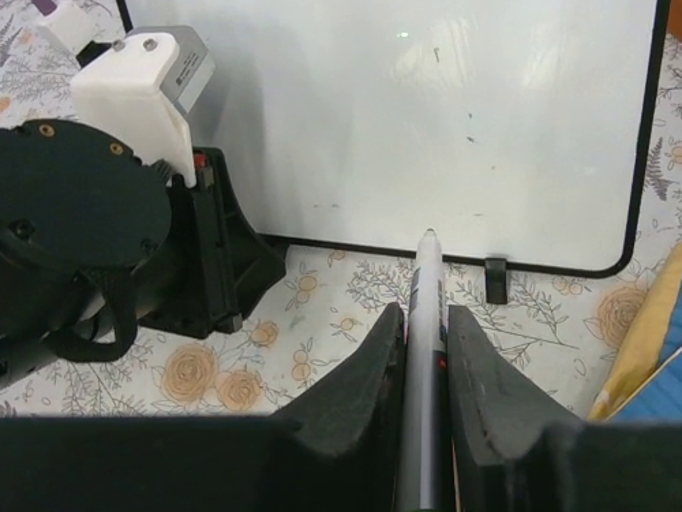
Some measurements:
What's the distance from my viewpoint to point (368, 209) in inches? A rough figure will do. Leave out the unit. 14
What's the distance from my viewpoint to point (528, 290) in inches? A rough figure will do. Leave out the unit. 14
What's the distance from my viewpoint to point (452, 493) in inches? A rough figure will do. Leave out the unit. 3
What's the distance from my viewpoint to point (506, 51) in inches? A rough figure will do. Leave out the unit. 11
